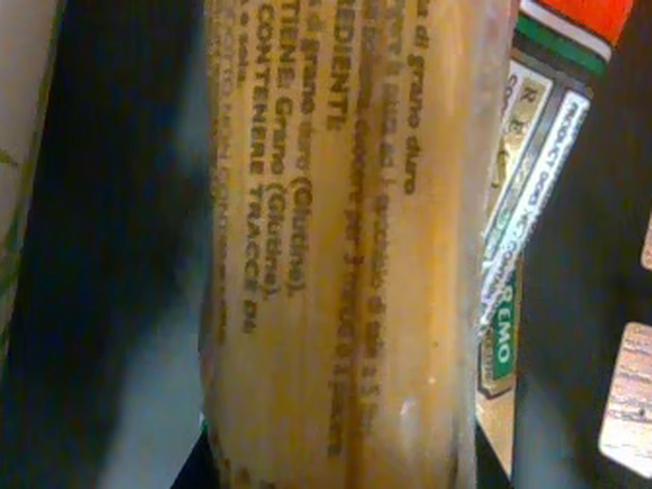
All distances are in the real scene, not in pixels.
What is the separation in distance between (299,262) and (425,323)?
13 mm

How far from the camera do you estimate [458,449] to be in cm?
6.1

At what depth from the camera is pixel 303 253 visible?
56 mm

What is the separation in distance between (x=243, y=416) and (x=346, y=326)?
13mm

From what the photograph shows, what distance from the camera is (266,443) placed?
0.059 m

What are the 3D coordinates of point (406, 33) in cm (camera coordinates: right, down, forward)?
(0.7, -1.9, 5.6)

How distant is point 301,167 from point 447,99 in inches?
0.59

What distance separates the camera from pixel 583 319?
122 mm

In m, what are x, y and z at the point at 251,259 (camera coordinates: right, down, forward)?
(-0.007, 0.001, 0.058)

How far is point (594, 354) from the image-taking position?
0.389ft

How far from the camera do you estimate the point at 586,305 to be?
0.399ft

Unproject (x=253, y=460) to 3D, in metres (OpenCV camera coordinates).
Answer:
(-0.007, 0.020, 0.060)

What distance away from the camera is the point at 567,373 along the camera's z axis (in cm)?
12.3

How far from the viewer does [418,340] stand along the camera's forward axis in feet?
0.190

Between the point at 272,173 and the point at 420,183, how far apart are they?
1.3 cm

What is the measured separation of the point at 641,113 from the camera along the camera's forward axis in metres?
0.115

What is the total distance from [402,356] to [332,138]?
2.1 centimetres
